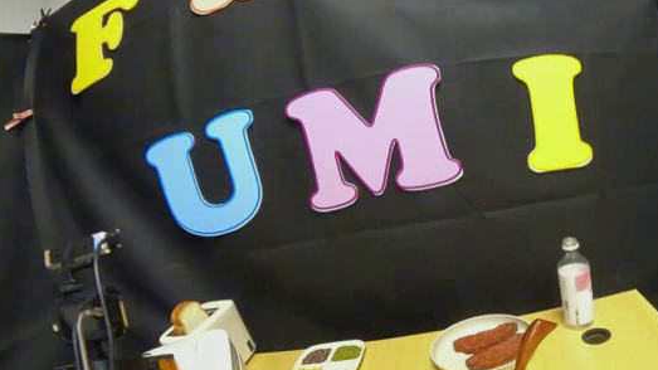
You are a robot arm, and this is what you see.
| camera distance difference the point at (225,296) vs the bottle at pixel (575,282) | 45.1 cm |
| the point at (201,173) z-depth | 99.2 cm |
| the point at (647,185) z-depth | 73.0 cm |
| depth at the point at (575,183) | 78.1 cm |
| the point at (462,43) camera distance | 82.3 cm |
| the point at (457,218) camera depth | 86.1 cm |
